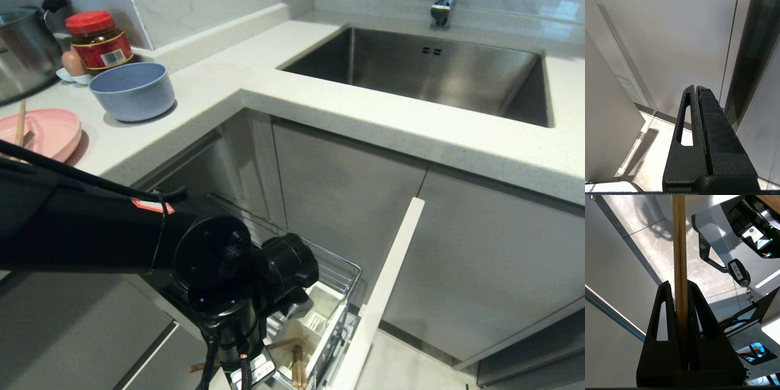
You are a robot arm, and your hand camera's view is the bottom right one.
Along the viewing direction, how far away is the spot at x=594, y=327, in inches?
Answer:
Around 15 inches
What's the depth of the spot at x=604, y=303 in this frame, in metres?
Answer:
Around 0.44 metres
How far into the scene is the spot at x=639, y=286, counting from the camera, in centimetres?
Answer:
Around 69 centimetres
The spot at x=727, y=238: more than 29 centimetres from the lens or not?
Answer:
Yes
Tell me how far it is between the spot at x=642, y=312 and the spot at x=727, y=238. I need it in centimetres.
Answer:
Around 39 centimetres
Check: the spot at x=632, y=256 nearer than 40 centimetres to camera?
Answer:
No
